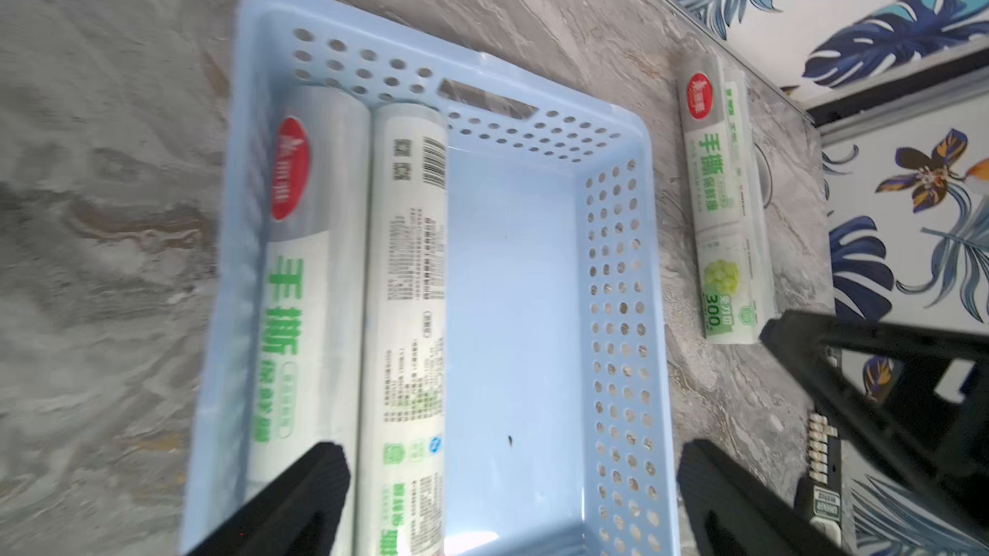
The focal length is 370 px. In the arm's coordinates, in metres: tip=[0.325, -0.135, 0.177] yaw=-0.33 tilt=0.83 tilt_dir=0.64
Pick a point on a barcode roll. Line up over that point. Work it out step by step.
Barcode roll: at (400, 473)
Where the gripper would land: (397, 398)
Gap right in the picture ≈ 0.003 m
Gap up in the picture ≈ -0.035 m
Picture right, in the arm's axes = (cos(yaw), sin(yaw)) = (cos(-0.33), sin(-0.33)) = (0.946, -0.324)
Picture up, in the arm's axes = (-sin(yaw), cos(yaw)) = (0.324, 0.946)
Move = gap right × picture right + gap up × picture up = 0.003 × (0.946, -0.324) + (-0.035) × (0.324, 0.946) = (-0.009, -0.034) m
Target = tip + move = (0.325, -0.135) + (-0.009, -0.034) = (0.316, -0.169) m
Length of the move = √((-0.009)² + (-0.034)²) = 0.035 m
Already lined up (within 0.02 m)? 0.035 ≥ 0.02, so no
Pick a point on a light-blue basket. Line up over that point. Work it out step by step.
Light-blue basket: at (560, 466)
Where the gripper would land: (397, 398)
Gap right in the picture ≈ 0.142 m
Gap up in the picture ≈ -0.067 m
Picture right, in the arm's axes = (cos(yaw), sin(yaw)) = (cos(-0.33), sin(-0.33)) = (0.946, -0.324)
Picture up, in the arm's axes = (-sin(yaw), cos(yaw)) = (0.324, 0.946)
Move = gap right × picture right + gap up × picture up = 0.142 × (0.946, -0.324) + (-0.067) × (0.324, 0.946) = (0.113, -0.109) m
Target = tip + move = (0.325, -0.135) + (0.113, -0.109) = (0.438, -0.244) m
Length of the move = √(0.113² + (-0.109)²) = 0.157 m
Already lined up (within 0.02 m)? 0.157 ≥ 0.02, so no
